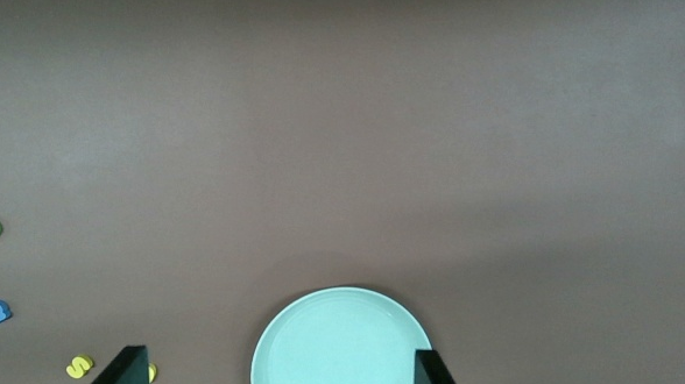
How far should the end effector advance along its axis to be level with the green plate seen at (341, 374)? (in cm) Roughly is fine. Say it as you would aloud. thirty-two centimetres
Before grasping the green plate seen at (341, 374), does the gripper need to go left? True or false? false
